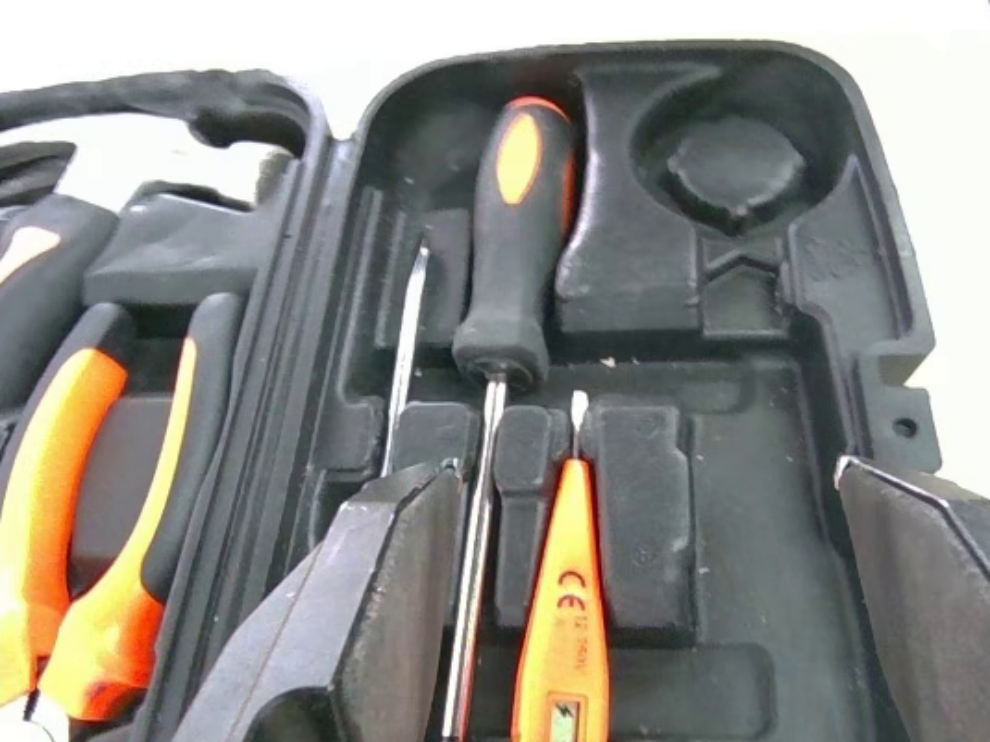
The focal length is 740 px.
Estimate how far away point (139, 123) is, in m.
0.223
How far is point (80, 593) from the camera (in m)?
0.163
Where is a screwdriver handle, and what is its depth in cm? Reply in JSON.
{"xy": [524, 204], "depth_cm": 19.1}
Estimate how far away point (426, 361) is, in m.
0.182
